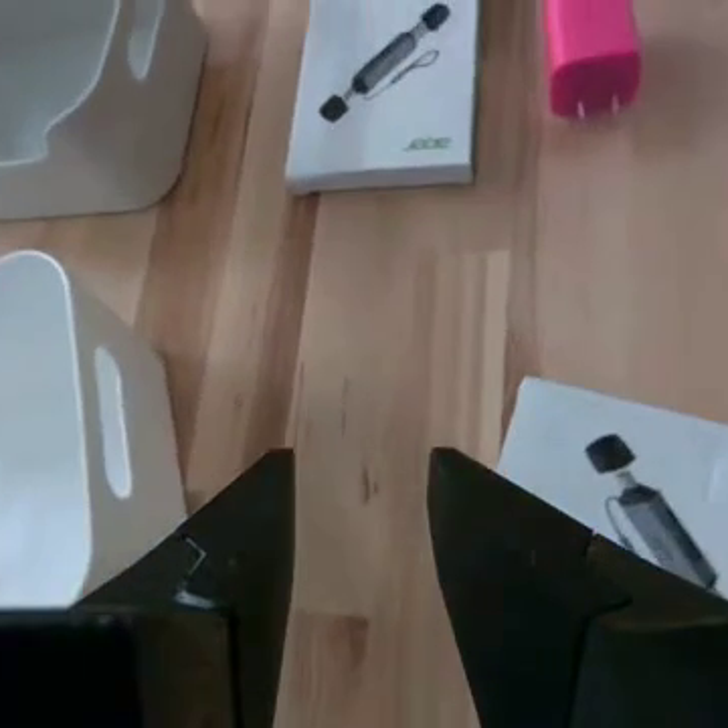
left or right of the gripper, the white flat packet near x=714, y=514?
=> right
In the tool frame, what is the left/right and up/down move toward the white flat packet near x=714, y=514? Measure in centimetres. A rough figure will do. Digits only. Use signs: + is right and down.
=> 12, 6
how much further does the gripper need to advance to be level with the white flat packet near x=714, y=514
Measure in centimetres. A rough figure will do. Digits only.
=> 9
